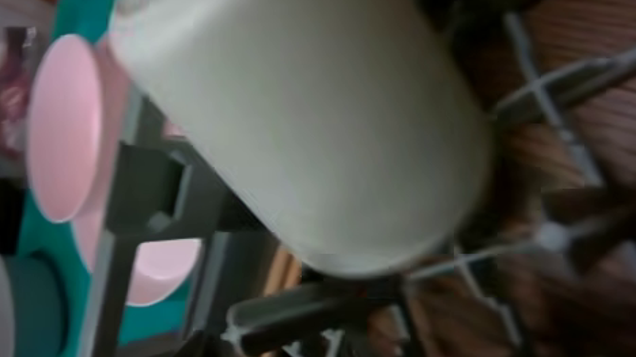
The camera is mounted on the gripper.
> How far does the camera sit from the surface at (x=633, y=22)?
Around 13.3 centimetres
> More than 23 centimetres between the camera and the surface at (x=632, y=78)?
No
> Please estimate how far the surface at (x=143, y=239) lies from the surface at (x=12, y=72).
Around 37.6 centimetres
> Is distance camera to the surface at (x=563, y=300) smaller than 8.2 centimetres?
No
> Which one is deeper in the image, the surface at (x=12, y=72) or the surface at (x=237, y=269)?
The surface at (x=12, y=72)
